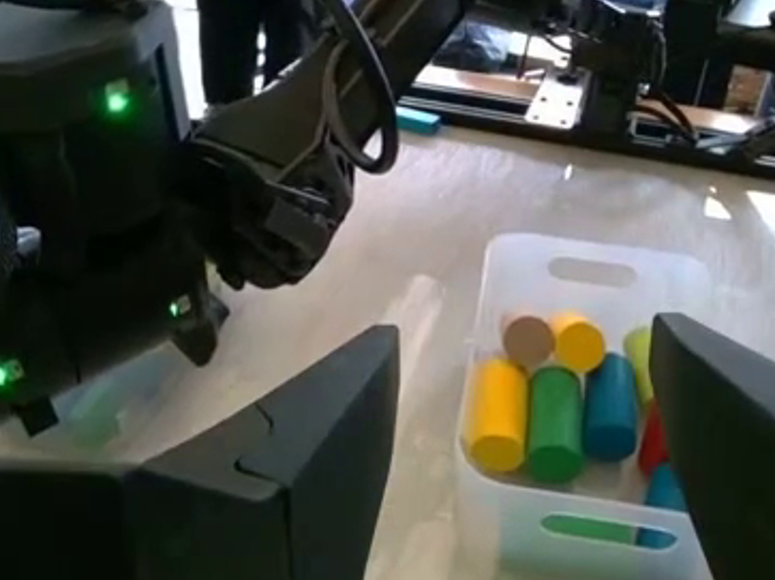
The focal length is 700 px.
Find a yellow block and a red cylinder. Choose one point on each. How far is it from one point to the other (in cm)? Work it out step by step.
Yellow block: at (499, 397), depth ≈ 38.8 cm
Red cylinder: at (651, 459), depth ≈ 37.0 cm
Difference across the image ≈ 8.5 cm
Depth difference = 38.8 - 37.0 = 1.8 cm
Straight-line distance = √(difference across the image² + depth difference²) = √(8.5² + 1.8²) = 8.7 cm
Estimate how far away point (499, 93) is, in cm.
83.0
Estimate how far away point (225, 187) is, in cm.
27.3
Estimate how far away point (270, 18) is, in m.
2.47
